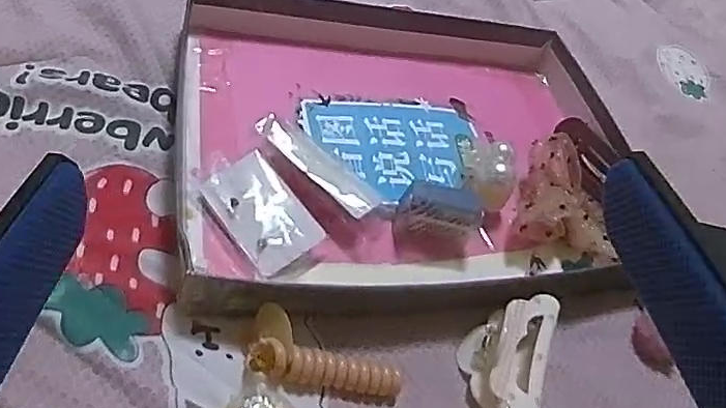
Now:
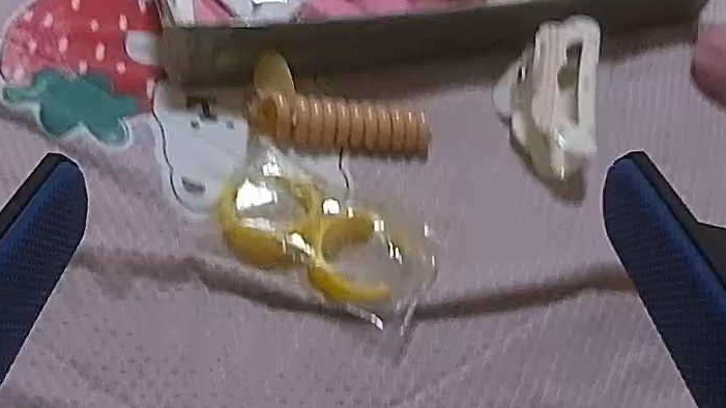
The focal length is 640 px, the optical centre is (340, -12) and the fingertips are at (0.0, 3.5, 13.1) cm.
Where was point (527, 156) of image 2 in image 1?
out of view
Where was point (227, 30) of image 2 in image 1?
[237, 283]
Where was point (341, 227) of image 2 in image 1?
out of view
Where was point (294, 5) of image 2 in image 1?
[296, 252]
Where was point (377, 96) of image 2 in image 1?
[360, 348]
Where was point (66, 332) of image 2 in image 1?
out of view
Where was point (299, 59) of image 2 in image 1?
[295, 306]
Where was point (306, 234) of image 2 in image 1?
out of view
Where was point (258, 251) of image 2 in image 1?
out of view
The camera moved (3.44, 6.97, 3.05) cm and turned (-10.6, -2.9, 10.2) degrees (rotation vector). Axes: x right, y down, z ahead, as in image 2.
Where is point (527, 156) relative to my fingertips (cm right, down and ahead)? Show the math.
Match in image 1: out of view, so can't triangulate
Depth ≈ 26.0 cm
Right of the camera ≈ 8.0 cm
Down from the camera ≈ 7.2 cm
Offset = (right, down, depth) − fingertips = (8.0, 7.2, 26.0) − (0.0, 3.5, 13.1) = (8.0, 3.7, 12.9) cm
Between the fingers? no
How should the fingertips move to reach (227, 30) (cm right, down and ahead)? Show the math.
Match in image 1: (237, 283)
Lens distortion: too large to triangulate
Depth ≈ 25.0 cm
Right of the camera = (x − centre x) × depth / focal length = (227 − 340) × 25.0 / 640 = -4.4 cm
Down from the camera = (y − centre y) × depth / focal length = (30 − (-12)) × 25.0 / 640 = 1.6 cm
Offset = (right, down, depth) − fingertips = (-4.4, 1.6, 25.0) − (0.0, 3.5, 13.1) = (-4.4, -1.9, 11.9) cm
Between the fingers? no
